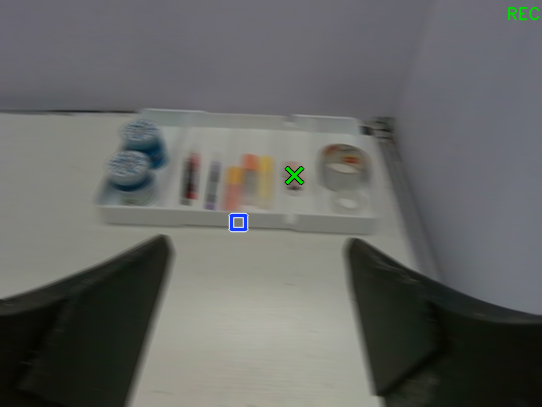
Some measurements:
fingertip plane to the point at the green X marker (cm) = 32
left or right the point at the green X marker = right
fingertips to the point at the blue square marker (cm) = 38
